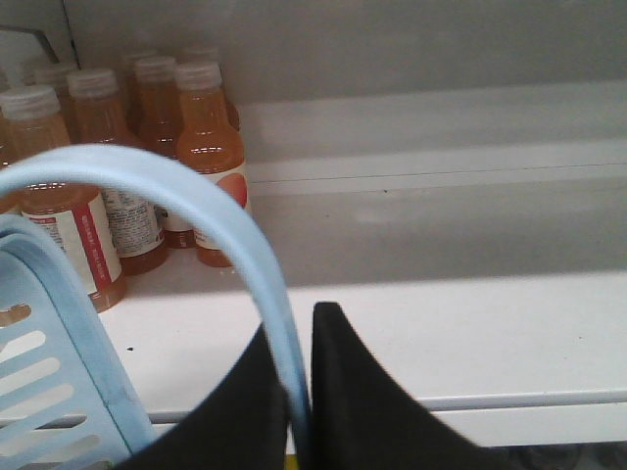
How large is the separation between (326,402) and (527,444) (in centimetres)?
33.7

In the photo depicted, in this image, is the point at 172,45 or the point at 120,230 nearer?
the point at 120,230

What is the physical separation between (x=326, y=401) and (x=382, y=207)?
1.763 ft

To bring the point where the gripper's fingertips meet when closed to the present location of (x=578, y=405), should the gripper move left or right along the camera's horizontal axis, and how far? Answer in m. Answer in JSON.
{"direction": "right", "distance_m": 0.194}

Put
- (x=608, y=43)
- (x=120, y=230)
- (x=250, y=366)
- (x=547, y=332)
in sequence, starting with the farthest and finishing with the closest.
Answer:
1. (x=608, y=43)
2. (x=120, y=230)
3. (x=547, y=332)
4. (x=250, y=366)

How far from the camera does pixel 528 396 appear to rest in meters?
0.34

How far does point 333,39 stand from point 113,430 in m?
0.46

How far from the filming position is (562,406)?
1.104 ft

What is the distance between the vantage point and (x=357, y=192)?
2.112 ft

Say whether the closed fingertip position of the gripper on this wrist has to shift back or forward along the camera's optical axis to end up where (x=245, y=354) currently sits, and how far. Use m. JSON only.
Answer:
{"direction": "back", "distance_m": 0.032}

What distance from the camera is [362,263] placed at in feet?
1.64

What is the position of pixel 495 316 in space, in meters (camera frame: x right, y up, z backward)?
(0.167, -0.088, -0.414)

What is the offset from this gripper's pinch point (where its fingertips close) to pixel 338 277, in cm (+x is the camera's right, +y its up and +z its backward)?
(3.7, -3.3, -36.0)

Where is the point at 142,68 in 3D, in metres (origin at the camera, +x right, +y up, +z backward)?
(-0.163, 0.151, -0.495)

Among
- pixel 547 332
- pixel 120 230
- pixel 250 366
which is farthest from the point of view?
pixel 120 230

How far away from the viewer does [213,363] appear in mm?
383

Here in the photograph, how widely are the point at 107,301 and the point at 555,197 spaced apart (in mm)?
531

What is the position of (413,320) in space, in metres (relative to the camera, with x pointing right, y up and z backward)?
(0.098, -0.092, -0.416)

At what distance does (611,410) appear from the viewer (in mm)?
336

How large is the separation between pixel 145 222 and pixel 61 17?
10.24 inches

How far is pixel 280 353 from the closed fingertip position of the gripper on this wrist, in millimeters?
34

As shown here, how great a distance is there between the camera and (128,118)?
20.57 inches

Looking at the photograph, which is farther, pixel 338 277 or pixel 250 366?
pixel 338 277

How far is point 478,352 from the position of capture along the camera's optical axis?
0.38 meters

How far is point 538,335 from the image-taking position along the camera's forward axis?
0.39 metres

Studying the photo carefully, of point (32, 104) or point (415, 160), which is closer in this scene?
point (32, 104)

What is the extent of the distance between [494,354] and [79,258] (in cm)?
35.3
